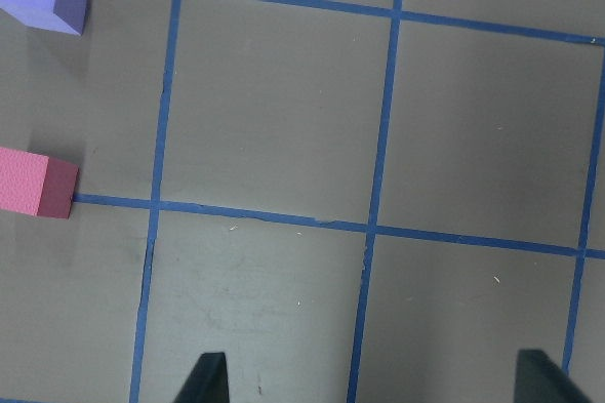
(1) Distance of the block @ (37, 184) from the gripper fingertips?
a. 0.437 metres b. 0.885 metres
Solution: a.
